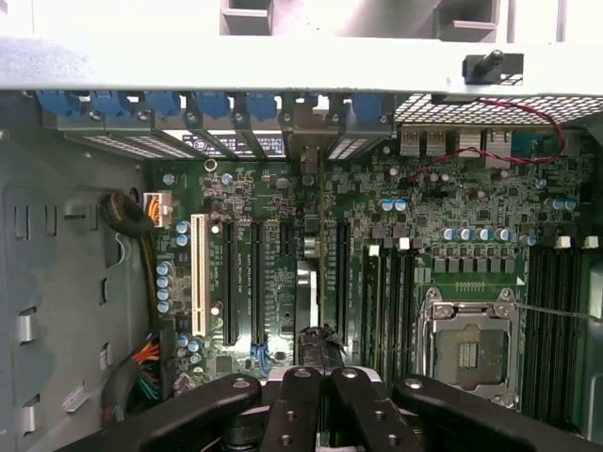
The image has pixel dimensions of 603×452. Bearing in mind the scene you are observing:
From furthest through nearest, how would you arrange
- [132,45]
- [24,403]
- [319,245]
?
[319,245]
[24,403]
[132,45]

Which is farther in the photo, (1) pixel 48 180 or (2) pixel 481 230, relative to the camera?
(2) pixel 481 230

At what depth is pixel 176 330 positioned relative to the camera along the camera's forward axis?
0.884 feet

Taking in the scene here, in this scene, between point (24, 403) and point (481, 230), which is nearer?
point (24, 403)

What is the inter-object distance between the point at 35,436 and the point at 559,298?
0.328m

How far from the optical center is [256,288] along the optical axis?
27.1cm

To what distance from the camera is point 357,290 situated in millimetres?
272

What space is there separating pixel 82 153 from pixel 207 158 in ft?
0.286

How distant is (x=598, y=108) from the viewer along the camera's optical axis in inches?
7.67

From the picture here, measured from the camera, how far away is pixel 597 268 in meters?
0.271

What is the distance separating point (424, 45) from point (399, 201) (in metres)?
0.153

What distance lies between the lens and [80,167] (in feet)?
0.615

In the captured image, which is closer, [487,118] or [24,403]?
[24,403]

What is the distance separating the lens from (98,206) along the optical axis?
205mm

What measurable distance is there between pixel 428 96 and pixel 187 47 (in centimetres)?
11.3

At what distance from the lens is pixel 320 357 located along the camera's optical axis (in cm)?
13.5

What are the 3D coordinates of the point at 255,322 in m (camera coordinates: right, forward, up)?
(-0.033, 0.272, -0.068)

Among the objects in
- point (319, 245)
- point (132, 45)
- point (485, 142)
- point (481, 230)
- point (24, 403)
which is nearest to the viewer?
point (132, 45)

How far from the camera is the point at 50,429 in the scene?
0.546 feet

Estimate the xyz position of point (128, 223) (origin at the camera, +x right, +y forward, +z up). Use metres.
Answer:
(-0.096, 0.207, 0.004)

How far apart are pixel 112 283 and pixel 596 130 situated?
0.302 metres

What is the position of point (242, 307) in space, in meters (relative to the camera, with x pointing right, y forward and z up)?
(-0.043, 0.272, -0.057)

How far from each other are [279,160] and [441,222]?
0.414 feet
